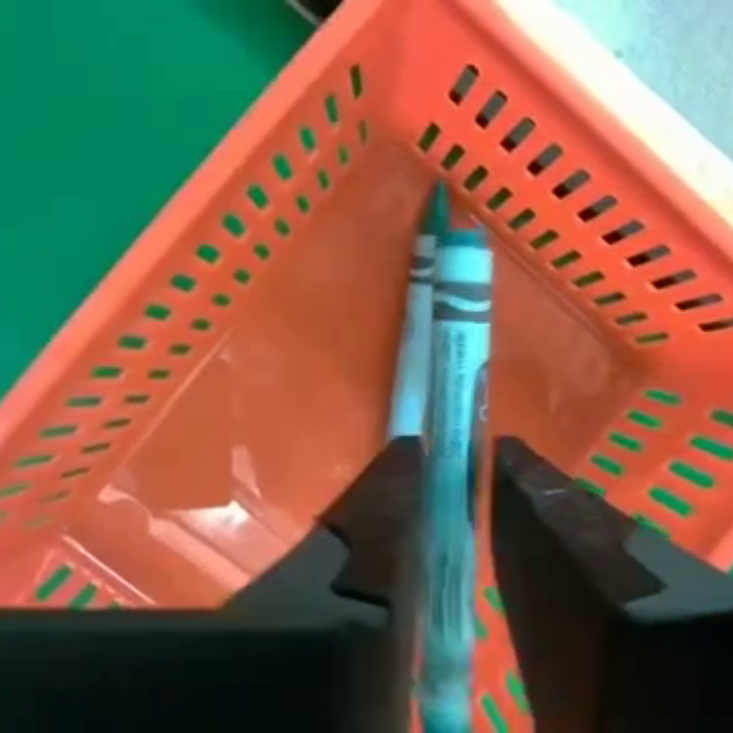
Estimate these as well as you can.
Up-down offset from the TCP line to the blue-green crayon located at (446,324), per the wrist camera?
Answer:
3 cm up
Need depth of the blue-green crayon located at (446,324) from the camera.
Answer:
Approx. 10 cm
